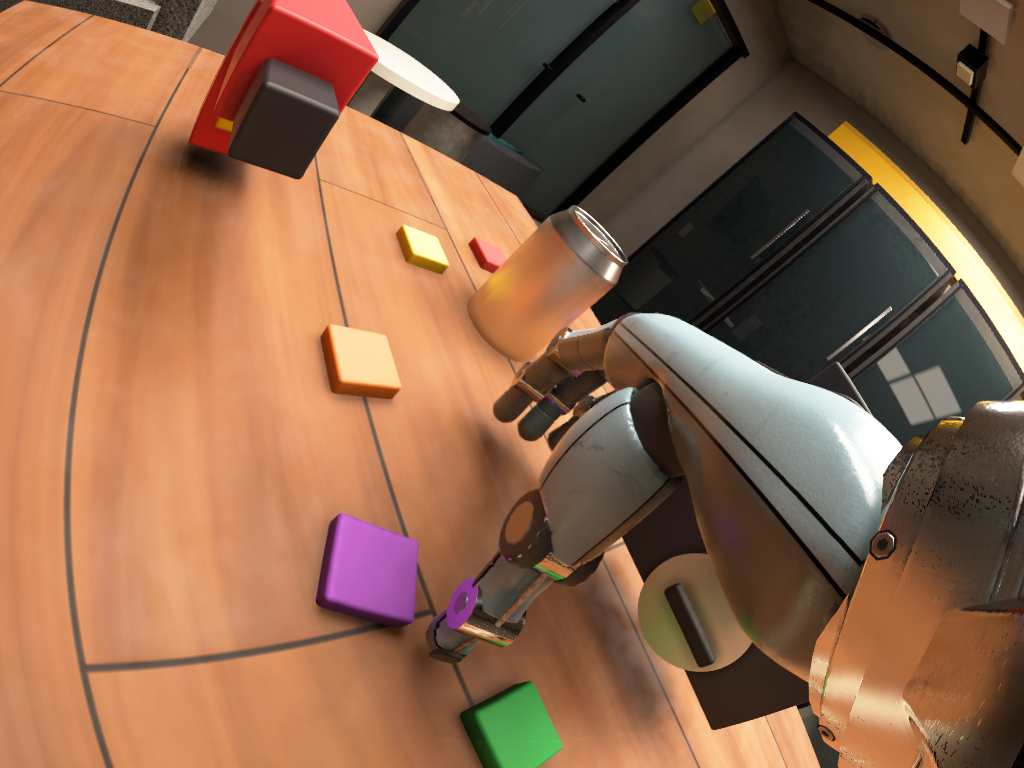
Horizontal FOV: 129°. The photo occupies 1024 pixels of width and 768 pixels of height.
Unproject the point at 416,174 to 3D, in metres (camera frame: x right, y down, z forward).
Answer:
(-0.098, -0.215, 0.425)

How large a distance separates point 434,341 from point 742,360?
20.8 cm

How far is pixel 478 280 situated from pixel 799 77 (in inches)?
195.53

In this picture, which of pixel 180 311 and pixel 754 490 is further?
pixel 180 311

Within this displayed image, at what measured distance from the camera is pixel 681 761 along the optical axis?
0.611 ft

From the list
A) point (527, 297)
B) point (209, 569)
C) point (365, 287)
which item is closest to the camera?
point (209, 569)

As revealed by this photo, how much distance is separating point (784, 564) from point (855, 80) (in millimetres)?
4658

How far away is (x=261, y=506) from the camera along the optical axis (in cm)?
14.0

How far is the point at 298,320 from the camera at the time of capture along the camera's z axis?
0.20 meters

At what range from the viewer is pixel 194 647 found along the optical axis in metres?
0.09

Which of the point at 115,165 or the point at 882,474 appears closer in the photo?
the point at 882,474

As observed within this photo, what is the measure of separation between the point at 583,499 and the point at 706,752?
25.0 centimetres

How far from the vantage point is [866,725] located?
0.099 ft

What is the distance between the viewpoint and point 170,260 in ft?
0.54

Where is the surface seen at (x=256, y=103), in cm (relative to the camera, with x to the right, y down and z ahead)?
(-7.4, -8.1, 9.9)

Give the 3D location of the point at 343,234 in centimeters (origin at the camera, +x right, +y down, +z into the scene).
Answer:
(-11.1, -9.8, 27.4)

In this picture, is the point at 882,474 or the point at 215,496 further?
the point at 215,496

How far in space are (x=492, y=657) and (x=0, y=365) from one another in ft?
0.73

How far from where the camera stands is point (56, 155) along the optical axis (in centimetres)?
12.8

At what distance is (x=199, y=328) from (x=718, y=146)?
479.5 centimetres

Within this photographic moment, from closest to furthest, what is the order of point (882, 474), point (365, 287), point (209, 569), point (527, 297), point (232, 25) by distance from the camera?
point (882, 474), point (209, 569), point (365, 287), point (527, 297), point (232, 25)

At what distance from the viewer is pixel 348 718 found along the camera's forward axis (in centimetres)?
11.3

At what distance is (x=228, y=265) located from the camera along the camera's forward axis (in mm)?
189
